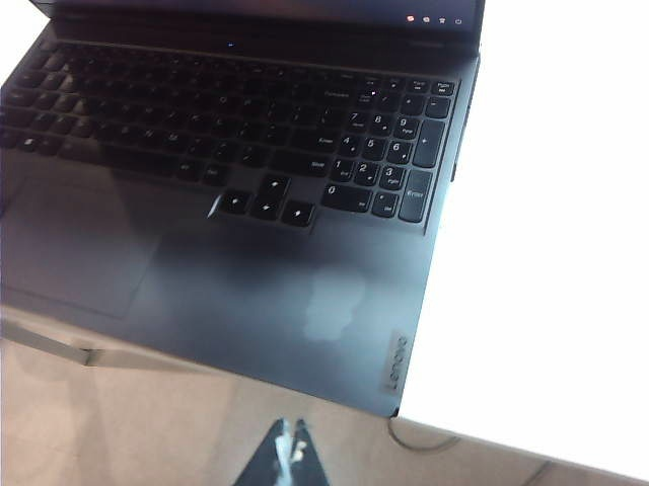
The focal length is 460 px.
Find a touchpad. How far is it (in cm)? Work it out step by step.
Pixel: (77, 243)
Edge pixels: (60, 299), (90, 190)
Apparent span = sqrt((90 - 60)^2 + (299 - 190)^2) = 113 px
Physical span ≈ 7.5 cm
Depth = focal length * physical span / apparent span = 460 * 7.5 / 113 = 30.5 cm
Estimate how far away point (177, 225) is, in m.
0.29
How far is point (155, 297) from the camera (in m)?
0.27
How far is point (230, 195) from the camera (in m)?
0.29
